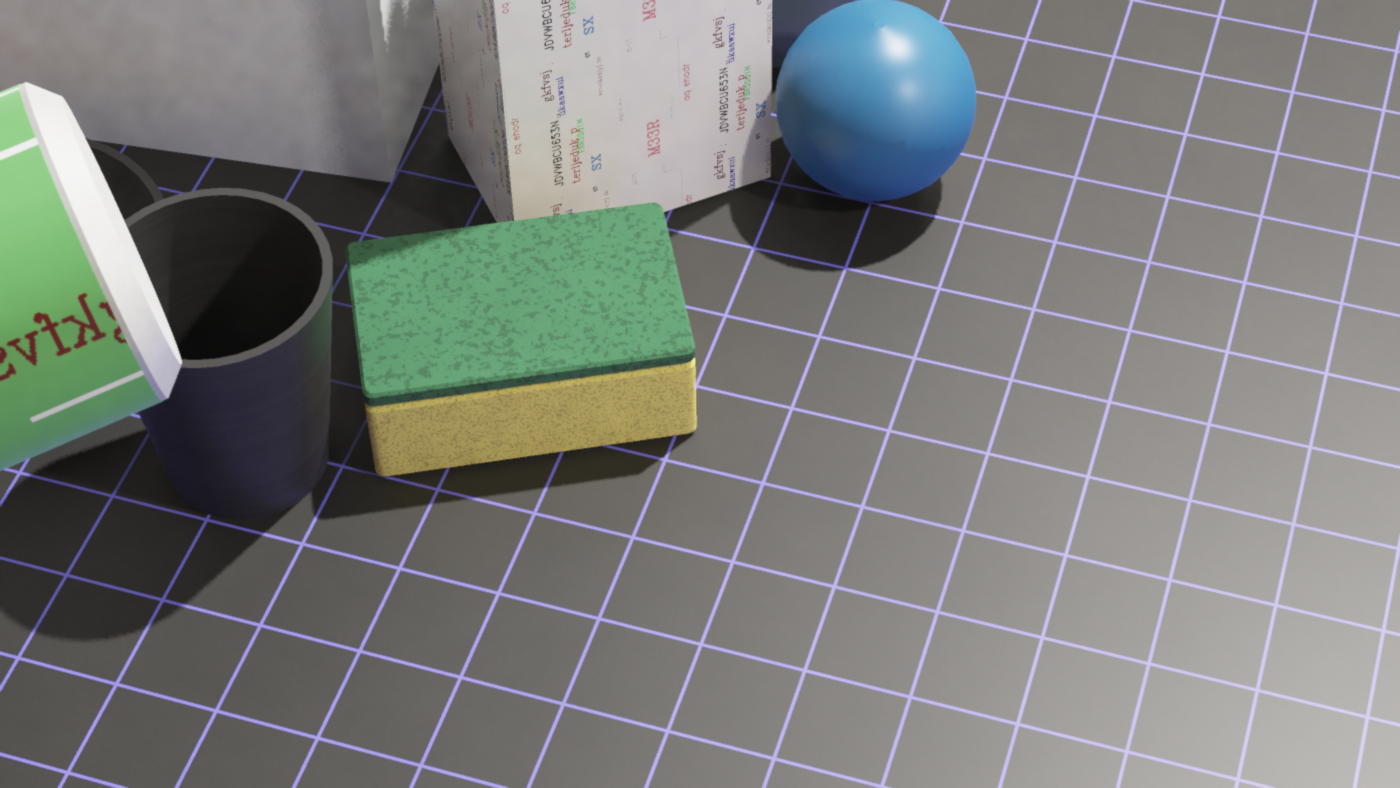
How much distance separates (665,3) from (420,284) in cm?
11.7

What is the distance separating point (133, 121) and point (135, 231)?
0.141 m

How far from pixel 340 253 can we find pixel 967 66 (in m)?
0.219

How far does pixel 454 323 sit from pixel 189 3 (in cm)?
15.0

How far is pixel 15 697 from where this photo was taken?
2.592 ft

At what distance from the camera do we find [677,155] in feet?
2.949

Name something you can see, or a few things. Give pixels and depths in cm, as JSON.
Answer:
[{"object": "cup", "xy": [233, 304], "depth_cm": 83.5}]

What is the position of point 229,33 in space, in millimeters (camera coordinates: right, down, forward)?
(-156, -119, 890)

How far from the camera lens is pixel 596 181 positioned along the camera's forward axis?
0.891 m

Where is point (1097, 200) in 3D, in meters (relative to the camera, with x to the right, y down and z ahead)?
(0.136, -0.066, 0.918)

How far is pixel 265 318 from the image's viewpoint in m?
0.837

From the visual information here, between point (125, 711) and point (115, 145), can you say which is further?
point (115, 145)

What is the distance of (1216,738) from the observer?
2.545ft

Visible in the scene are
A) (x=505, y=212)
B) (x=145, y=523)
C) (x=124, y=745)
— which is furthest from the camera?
(x=505, y=212)

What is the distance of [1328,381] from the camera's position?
864 millimetres

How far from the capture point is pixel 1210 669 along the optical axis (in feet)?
2.597

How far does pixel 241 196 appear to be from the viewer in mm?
807

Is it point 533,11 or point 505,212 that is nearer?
point 533,11
